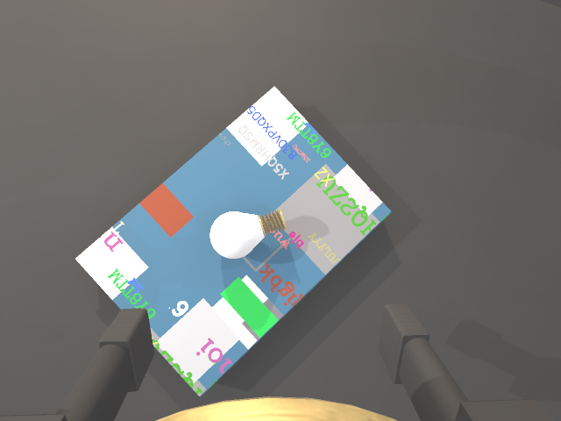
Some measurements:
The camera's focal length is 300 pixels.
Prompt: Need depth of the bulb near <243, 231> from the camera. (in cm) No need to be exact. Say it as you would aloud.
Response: twenty centimetres

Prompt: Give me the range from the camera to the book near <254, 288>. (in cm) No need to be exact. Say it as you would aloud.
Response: twenty-three centimetres

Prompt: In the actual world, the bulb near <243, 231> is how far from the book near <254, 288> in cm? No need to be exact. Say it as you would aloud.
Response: five centimetres

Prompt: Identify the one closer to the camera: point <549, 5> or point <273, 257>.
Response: point <273, 257>

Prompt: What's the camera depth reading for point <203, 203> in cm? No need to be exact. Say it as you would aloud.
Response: twenty-three centimetres

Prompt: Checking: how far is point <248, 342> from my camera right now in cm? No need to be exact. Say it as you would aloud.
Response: twenty-three centimetres

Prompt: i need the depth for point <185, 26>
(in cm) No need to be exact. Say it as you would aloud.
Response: twenty-seven centimetres

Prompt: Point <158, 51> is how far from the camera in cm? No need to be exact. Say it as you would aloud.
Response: twenty-seven centimetres

